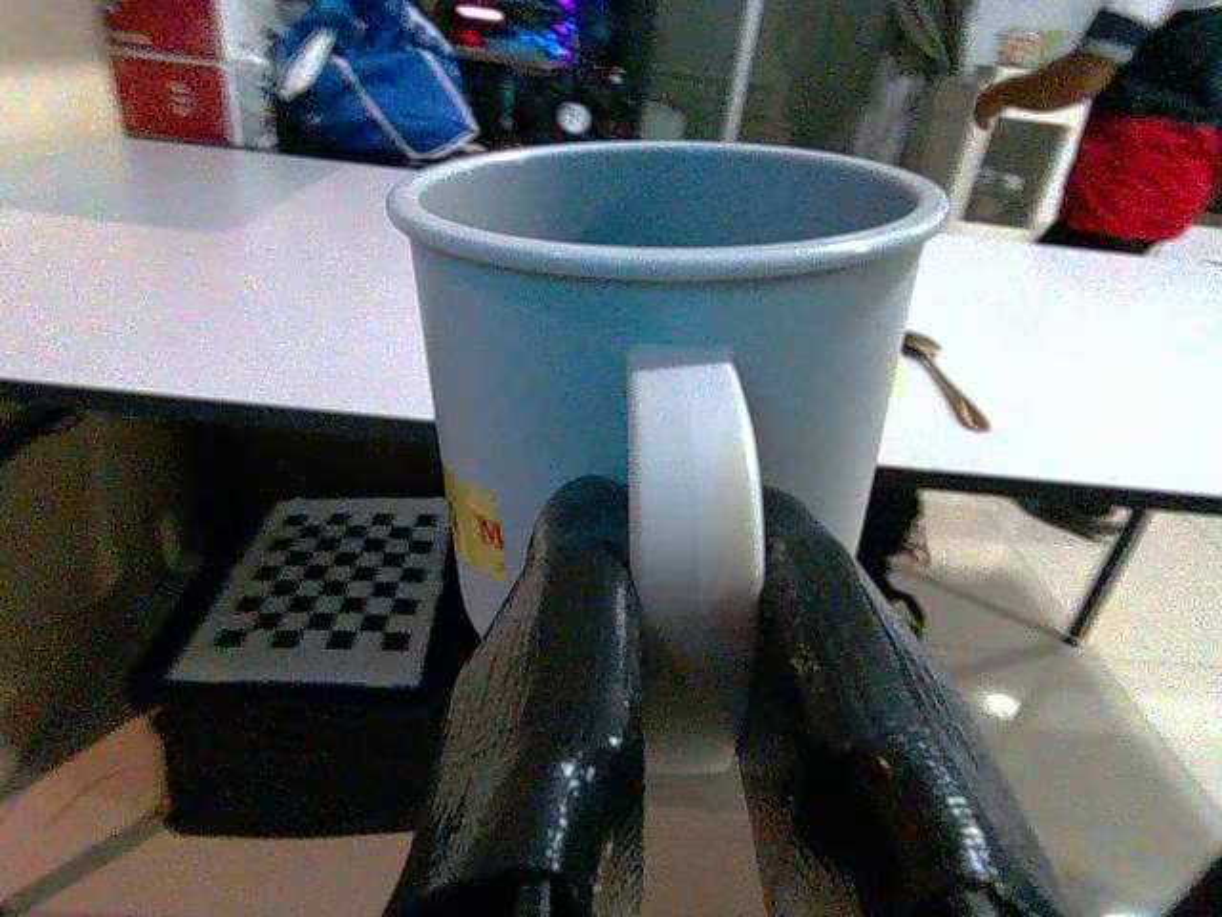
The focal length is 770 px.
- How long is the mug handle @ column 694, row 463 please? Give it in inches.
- It measures roughly 1.8 in.
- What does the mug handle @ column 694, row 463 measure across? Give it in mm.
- About 12 mm, judging by the image.
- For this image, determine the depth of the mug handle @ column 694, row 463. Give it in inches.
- It's roughly 2.9 in from the lens.
